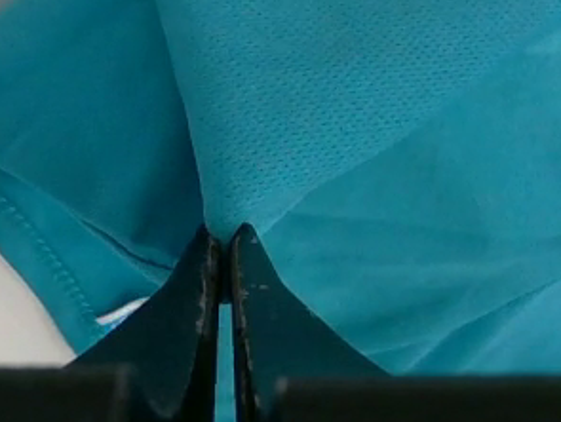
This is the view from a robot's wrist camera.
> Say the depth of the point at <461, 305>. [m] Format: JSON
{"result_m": 0.247}
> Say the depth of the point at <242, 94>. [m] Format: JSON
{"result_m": 0.160}
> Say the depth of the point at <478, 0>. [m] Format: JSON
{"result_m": 0.175}
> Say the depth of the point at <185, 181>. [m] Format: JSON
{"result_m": 0.197}
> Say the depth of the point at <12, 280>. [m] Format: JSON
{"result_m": 0.221}
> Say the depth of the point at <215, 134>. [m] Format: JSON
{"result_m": 0.156}
